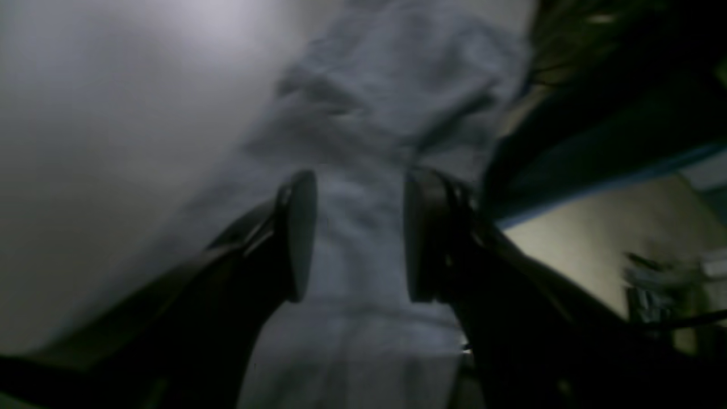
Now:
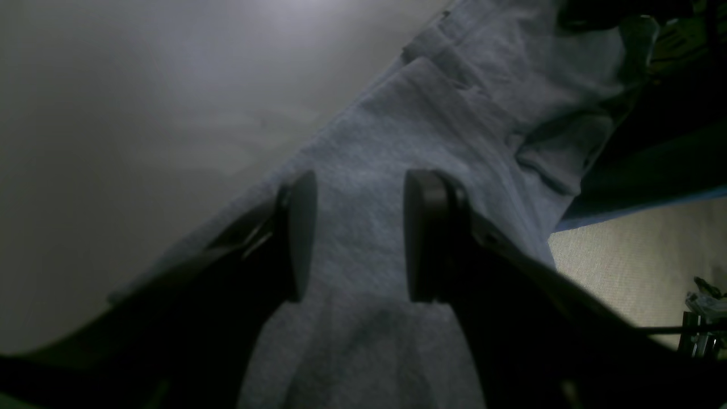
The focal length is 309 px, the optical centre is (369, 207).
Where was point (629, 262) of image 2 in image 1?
[563, 249]
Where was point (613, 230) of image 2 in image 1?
[545, 222]
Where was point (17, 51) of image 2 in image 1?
out of view
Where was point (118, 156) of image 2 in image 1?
out of view
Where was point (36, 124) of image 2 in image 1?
out of view
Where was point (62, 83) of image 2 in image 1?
out of view
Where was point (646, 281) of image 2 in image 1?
[581, 263]
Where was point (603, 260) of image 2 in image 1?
[541, 251]
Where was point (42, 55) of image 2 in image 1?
out of view
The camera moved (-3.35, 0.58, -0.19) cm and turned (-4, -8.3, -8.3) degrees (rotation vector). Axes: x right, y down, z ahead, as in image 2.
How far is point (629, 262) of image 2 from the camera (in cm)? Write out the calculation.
In image 1: (563, 249)
Lens distortion: small
Corrected for the turn = (563, 249) rotated by (4, 8.3, 8.3) degrees = (622, 264)
Parallax in x = 622 - 629 = -7 px, too small to triangulate
Depth ≈ 124.4 cm
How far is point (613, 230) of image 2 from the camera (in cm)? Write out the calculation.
In image 1: (545, 222)
Lens distortion: small
Corrected for the turn = (545, 222) rotated by (4, 8.3, 8.3) degrees = (606, 232)
Parallax in x = 606 - 613 = -7 px, too small to triangulate
Depth ≈ 124.3 cm
